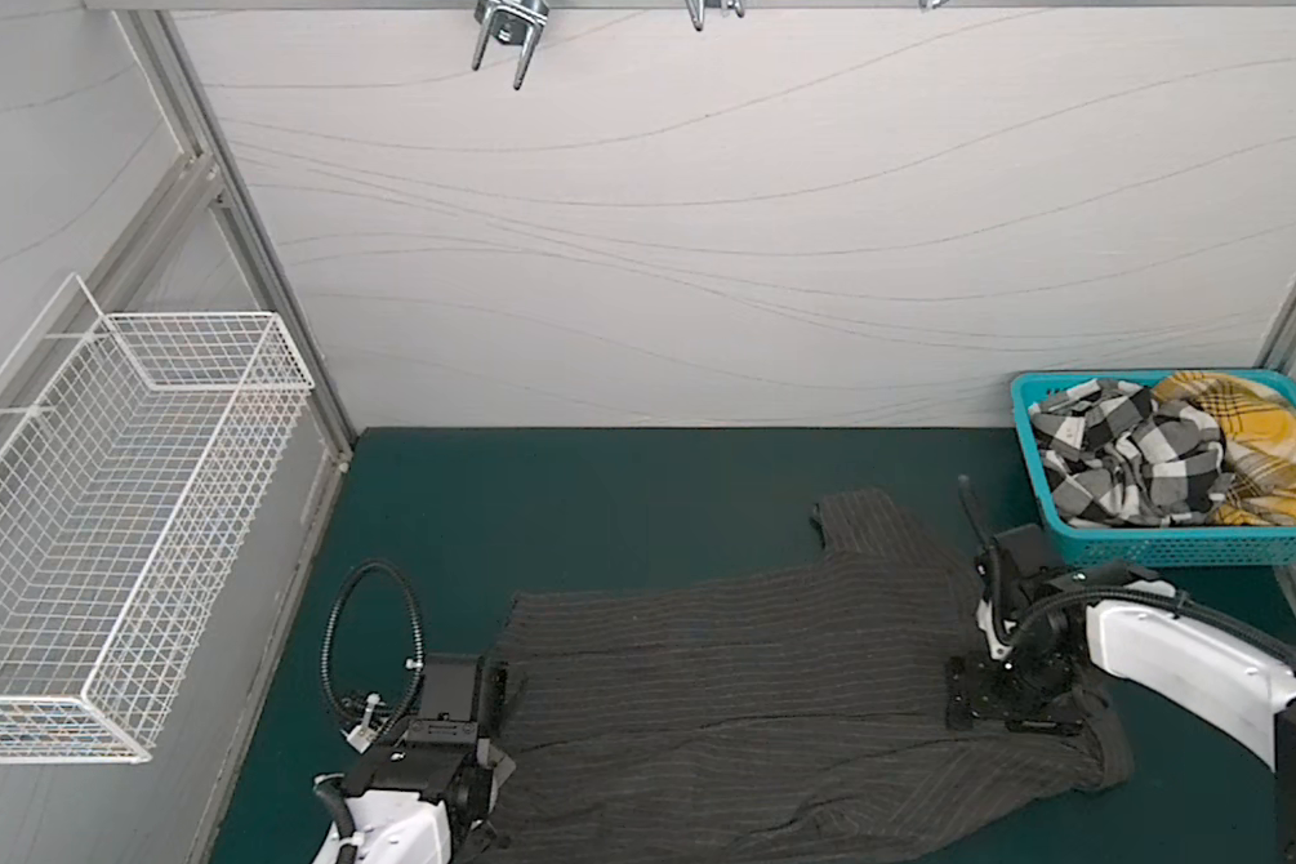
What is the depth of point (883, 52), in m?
0.896
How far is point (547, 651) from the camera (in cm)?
104.0
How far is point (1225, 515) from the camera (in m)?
1.080
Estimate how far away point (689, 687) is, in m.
1.003
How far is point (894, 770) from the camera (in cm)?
92.6
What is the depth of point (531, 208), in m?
1.033
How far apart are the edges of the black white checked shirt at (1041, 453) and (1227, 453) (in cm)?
20.0
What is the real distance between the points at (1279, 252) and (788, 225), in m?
0.561
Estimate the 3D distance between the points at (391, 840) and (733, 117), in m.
0.735
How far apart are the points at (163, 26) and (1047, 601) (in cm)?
92.6
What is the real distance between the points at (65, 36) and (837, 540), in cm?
85.9
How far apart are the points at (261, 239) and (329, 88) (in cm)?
20.3
